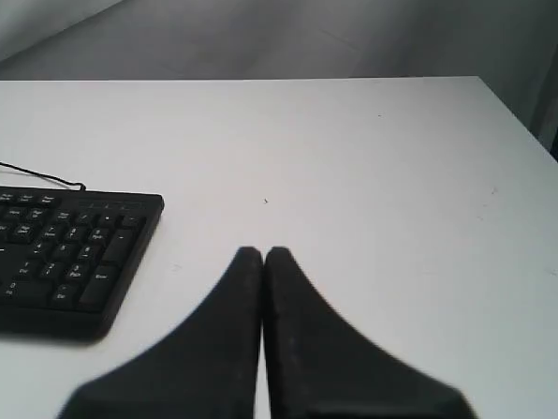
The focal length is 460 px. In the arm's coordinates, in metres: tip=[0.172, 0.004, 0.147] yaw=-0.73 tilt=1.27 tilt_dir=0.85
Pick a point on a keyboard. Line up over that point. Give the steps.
Keyboard: at (47, 250)
Spot straight below the gripper: below the picture
Offset right in the picture ≈ -0.159 m
Offset up in the picture ≈ 0.164 m
Picture right, in the arm's axes = (cos(yaw), sin(yaw)) = (cos(-0.73), sin(-0.73)) = (0.745, -0.667)
Picture up, in the arm's axes = (-sin(yaw), cos(yaw)) = (0.667, 0.745)
Move = offset right × picture right + offset up × picture up = -0.159 × (0.745, -0.667) + 0.164 × (0.667, 0.745) = (-0.009, 0.228) m
Target = tip + move = (0.172, 0.004) + (-0.009, 0.228) = (0.163, 0.232) m
Length of the move = √((-0.009)² + 0.228²) = 0.228 m
Lined up before moving (within 0.02 m)? 0.228 ≥ 0.02, so no
